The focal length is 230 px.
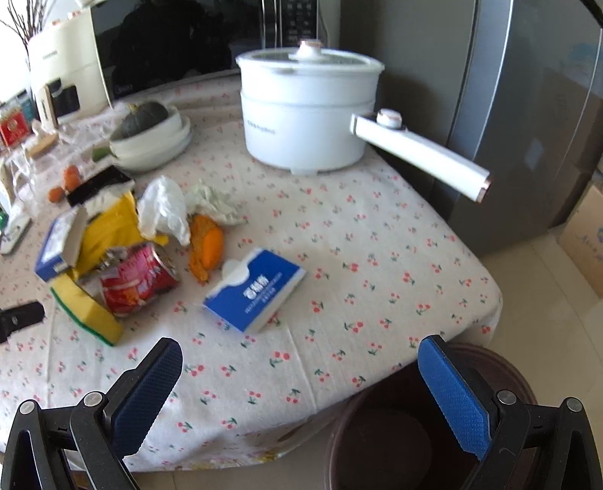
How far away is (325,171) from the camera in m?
0.44

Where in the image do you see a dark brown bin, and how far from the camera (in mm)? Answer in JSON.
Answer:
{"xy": [396, 421], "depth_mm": 432}

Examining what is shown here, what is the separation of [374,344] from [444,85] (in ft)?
1.49

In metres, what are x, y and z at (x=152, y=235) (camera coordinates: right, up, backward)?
(-0.170, 0.020, -0.281)

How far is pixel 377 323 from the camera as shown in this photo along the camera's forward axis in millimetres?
258

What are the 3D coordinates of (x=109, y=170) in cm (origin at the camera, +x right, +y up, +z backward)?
(-35.7, 15.4, -40.5)

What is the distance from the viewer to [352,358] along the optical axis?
0.23 metres

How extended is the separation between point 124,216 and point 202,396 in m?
0.22

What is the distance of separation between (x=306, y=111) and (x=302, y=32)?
0.26m

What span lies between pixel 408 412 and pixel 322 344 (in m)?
0.35

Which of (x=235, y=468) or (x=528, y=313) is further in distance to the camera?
(x=528, y=313)

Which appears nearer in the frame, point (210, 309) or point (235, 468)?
point (210, 309)

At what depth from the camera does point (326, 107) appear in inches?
13.53

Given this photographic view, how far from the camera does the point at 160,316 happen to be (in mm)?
257

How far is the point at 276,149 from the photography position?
40.2 centimetres

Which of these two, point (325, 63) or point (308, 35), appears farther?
point (308, 35)

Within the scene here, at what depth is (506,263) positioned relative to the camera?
68.6 cm

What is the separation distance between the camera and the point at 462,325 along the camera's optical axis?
25.3 centimetres
